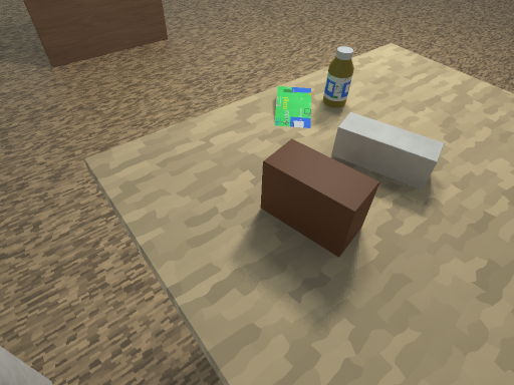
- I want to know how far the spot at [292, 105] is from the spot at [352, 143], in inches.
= 7
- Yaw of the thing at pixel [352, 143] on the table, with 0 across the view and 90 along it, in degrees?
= 32
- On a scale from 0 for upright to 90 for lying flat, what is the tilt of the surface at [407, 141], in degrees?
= 90
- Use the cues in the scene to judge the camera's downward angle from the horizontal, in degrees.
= 46
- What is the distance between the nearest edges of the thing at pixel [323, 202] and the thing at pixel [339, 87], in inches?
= 10
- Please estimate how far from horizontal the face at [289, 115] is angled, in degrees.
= 13
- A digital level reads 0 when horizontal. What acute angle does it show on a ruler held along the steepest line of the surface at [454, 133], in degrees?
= 0
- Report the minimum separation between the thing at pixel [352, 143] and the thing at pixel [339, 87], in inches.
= 4
